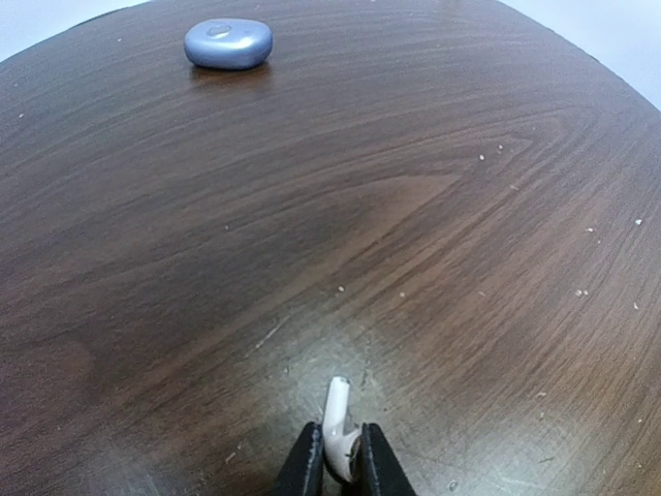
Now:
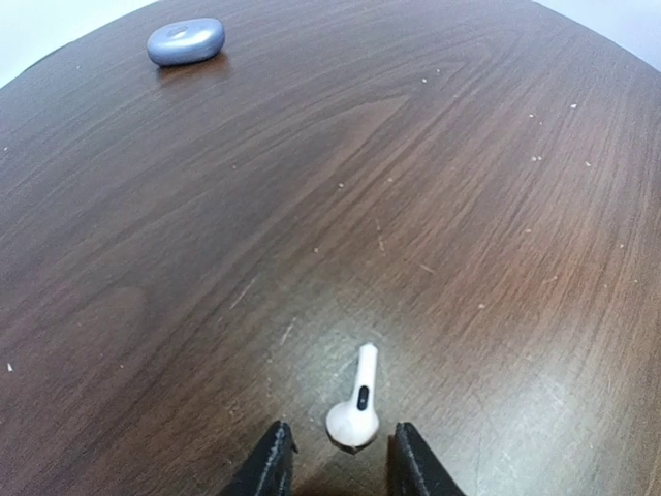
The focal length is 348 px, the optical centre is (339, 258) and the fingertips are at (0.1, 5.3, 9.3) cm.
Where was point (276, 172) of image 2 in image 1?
[271, 248]
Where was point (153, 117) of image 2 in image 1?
[165, 129]
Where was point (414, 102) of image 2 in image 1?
[462, 187]
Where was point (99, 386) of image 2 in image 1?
[35, 439]
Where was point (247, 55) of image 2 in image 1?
[290, 75]
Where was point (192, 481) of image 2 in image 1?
out of view
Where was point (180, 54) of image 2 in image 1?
[217, 57]
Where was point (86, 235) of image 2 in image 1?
[56, 260]
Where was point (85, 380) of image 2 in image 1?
[23, 426]
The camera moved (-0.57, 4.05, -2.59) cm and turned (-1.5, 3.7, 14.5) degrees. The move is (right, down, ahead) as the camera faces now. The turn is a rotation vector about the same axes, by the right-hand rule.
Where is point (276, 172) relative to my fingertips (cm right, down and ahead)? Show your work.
Match in image 1: (271, 248)
Lens distortion: small
Without the rotation = (271, 248) rotated by (1.5, -3.7, -14.5) degrees = (246, 259)
Disparity in y = 259 - 172 = 87 px
Pixels from centre = 259 - 258 = 1 px
Depth = (focal length * move down - pixels from centre * move ahead) / disparity = (348 * 4.05 - 1 * (-2.59)) / 87 = (1409.4 - (-2.59)) / 87 = 1411.99 / 87 = 16.2 cm
Right of the camera = (x - centre x) * depth / focal length = (276 - 339) * 16.2 / 348 = -2.9 cm
Down from the camera = (y - centre y) * depth / focal length = (172 - 258) * 16.2 / 348 = -4.0 cm
Offset = (right, down, depth) - fingertips = (-2.9, -4.0, 16.2) - (0.1, 5.3, 9.3) = (-3.0, -9.3, 6.9) cm
Between the fingers? no
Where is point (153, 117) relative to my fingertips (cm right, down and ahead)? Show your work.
Match in image 1: (165, 129)
Lens distortion: too large to triangulate
Estimated depth ≈ 18.4 cm
Right of the camera ≈ -11.6 cm
Down from the camera ≈ -8.8 cm
Offset = (right, down, depth) - fingertips = (-11.6, -8.8, 18.4) - (0.1, 5.3, 9.3) = (-11.7, -14.1, 9.1) cm
Between the fingers? no
